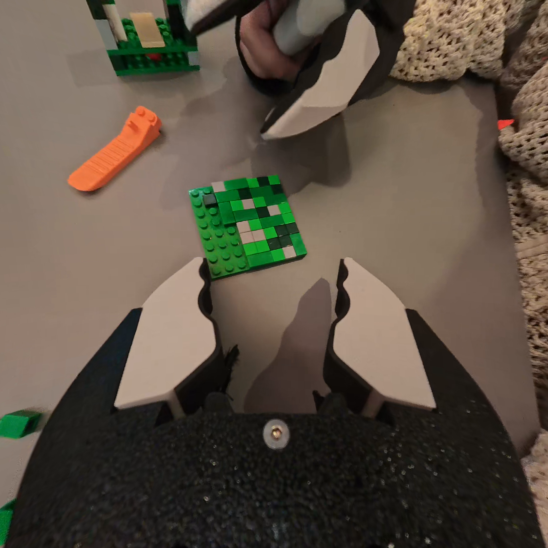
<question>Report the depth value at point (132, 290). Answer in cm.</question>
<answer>It's about 13.1 centimetres away.</answer>
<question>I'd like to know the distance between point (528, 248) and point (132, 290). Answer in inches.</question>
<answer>Approximately 11.8 inches.</answer>
